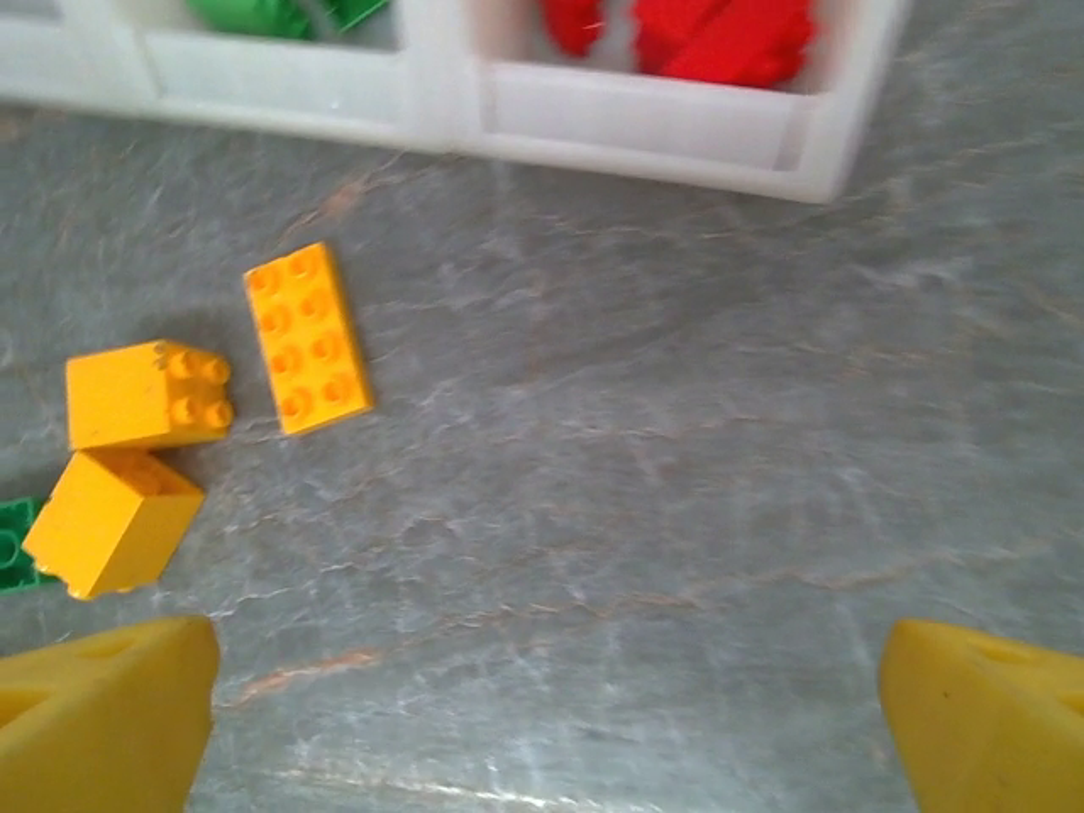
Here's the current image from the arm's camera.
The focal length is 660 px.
Pulling the orange lego at <295, 297> to centre it in the picture: is the leading edge its right or left side?
right

Would pushing the red lego at <573, 29> away from the orange lego at <295, 297> send it rightward in this image?
yes

Suppose the image is rotated 180 degrees. Which of the red lego at <573, 29> or the orange lego at <295, 297> would end up nearer the bottom edge?
the red lego

